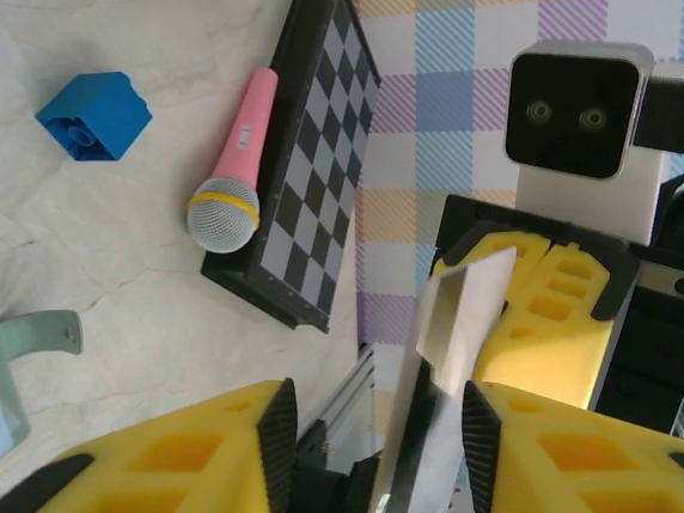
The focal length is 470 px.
Q1. Pushed sideways the short way to the frame's border, which border does the pink toy microphone hit, left or right?
A1. left

Q2. An arrow drawn on the photo from the blue block @ column 97, row 117 to the pink toy microphone points which way horizontally, left or right?
A2. right

